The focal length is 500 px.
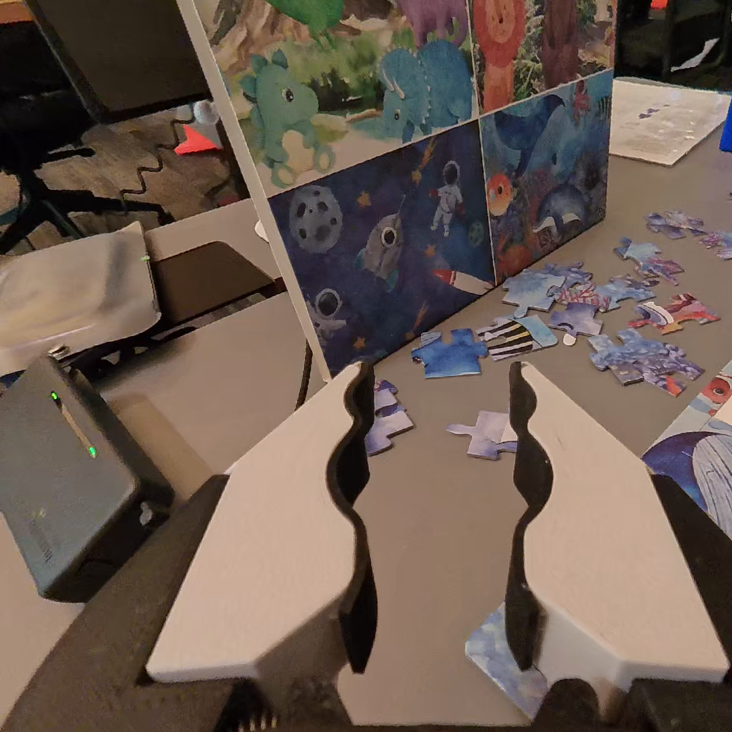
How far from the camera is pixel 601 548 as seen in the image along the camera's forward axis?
7.2 cm

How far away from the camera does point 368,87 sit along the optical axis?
0.883 ft

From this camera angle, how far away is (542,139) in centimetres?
35.8

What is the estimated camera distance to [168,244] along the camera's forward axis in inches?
19.15

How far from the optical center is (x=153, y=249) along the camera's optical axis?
1.584 feet

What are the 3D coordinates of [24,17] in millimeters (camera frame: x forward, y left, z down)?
(1280, 682, -704)

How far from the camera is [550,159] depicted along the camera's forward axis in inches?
14.56

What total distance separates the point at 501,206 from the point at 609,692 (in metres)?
0.339

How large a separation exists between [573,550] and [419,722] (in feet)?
0.445

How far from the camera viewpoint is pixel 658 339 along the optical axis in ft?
0.998

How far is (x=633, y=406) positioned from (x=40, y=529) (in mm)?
292

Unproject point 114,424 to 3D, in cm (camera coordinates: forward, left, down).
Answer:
(26.3, 11.6, 3.1)

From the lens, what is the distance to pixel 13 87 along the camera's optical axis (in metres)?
1.532

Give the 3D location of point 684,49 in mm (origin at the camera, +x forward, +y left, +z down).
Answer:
(1978, -1282, -1250)

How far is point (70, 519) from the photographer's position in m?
0.225

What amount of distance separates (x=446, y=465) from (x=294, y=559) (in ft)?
0.605
